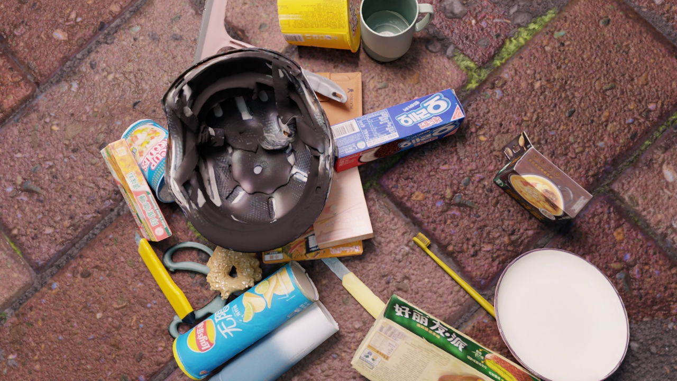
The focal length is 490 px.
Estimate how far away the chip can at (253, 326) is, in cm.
69.8
